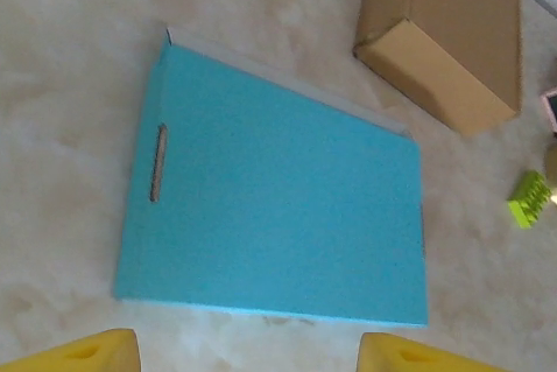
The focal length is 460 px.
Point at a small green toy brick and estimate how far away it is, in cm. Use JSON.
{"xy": [530, 195], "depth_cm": 44.2}
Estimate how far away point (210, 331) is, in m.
0.246
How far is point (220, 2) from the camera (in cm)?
30.2
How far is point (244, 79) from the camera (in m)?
0.257
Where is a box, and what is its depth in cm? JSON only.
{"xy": [437, 30], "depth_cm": 34.3}
